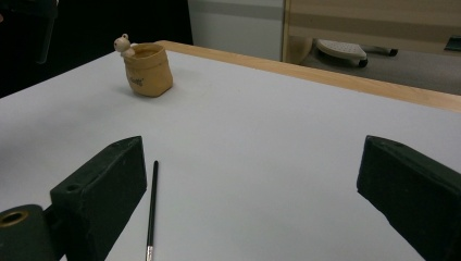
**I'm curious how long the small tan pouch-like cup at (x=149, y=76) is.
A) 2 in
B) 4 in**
B)

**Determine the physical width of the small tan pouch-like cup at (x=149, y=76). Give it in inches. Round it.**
3 in

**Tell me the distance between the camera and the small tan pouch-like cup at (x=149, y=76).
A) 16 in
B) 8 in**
A)

